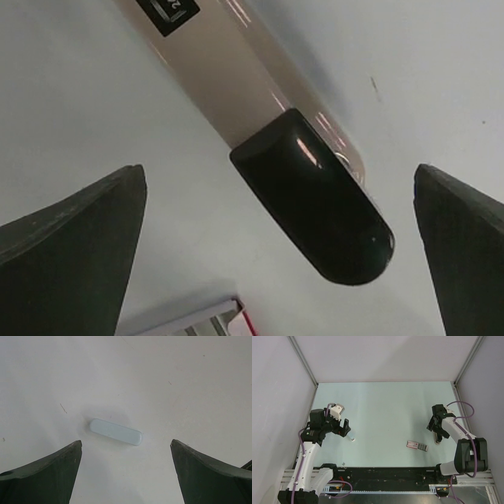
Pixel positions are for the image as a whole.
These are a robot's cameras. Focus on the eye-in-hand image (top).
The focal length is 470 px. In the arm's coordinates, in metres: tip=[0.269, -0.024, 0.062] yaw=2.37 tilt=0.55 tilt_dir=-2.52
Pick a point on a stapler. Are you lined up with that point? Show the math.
Stapler: pixel (213, 44)
Spot straight below the gripper: (270, 167)
Gap right in the picture ≈ -0.016 m
Gap up in the picture ≈ 0.039 m
Picture right, in the arm's axes = (cos(yaw), sin(yaw)) = (cos(2.37), sin(2.37)) = (-0.717, 0.697)
Picture up, in the arm's axes = (-sin(yaw), cos(yaw)) = (-0.697, -0.717)
Move = gap right × picture right + gap up × picture up = -0.016 × (-0.717, 0.697) + 0.039 × (-0.697, -0.717) = (-0.016, -0.039) m
New position = tip + move = (0.269, -0.024) + (-0.016, -0.039) = (0.253, -0.063) m
Length of the move = √((-0.016)² + (-0.039)²) = 0.042 m
Lined up (within 0.02 m)? 0.042 ≥ 0.02, so no
